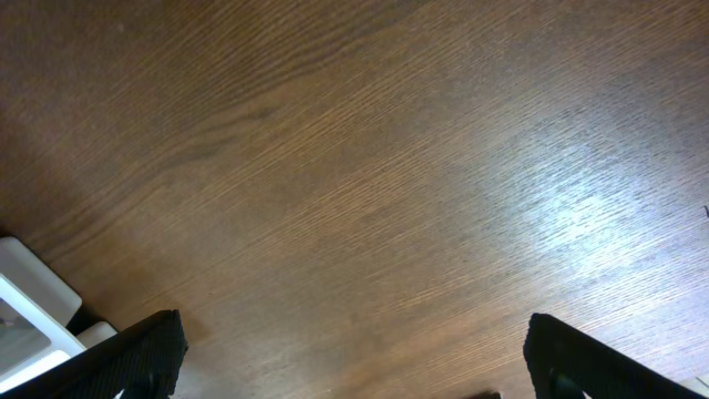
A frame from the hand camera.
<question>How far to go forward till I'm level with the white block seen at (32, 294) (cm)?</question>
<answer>15.1 cm</answer>
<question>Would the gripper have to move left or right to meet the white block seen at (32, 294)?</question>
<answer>left</answer>
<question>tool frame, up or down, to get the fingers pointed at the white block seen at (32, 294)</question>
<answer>down</answer>
